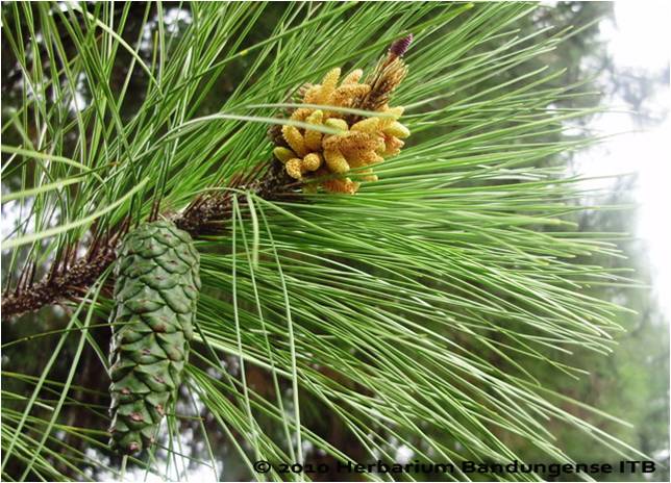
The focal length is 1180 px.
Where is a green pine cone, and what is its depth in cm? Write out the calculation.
Pixel: (149, 329)
Edges: (132, 452), (166, 221)
Size in pixels = √((166 - 132)² + (452 - 221)²) = 233 px
Actual size ≈ 8.3 cm
Depth = focal length · actual size / size in pixels = 1180 · 8.3 / 233 = 42.0 cm
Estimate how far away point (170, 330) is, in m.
0.420
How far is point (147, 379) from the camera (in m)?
0.415
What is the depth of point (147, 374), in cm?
41.4
